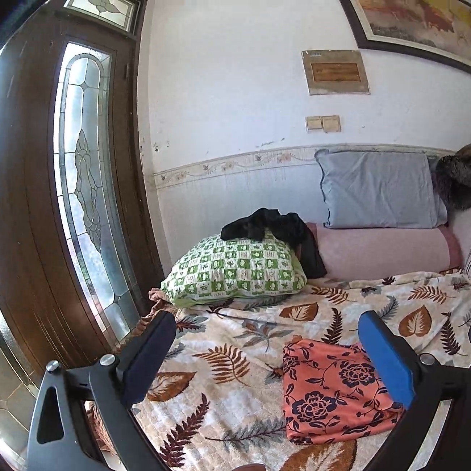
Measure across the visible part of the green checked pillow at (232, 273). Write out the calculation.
Actual size ≈ 21.8 cm
Endpoints: (228, 240), (235, 297)
Size in pixels = √((235 - 228)² + (297 - 240)²) = 57 px
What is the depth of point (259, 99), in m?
0.966
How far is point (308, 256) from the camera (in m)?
0.878
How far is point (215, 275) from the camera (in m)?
0.750
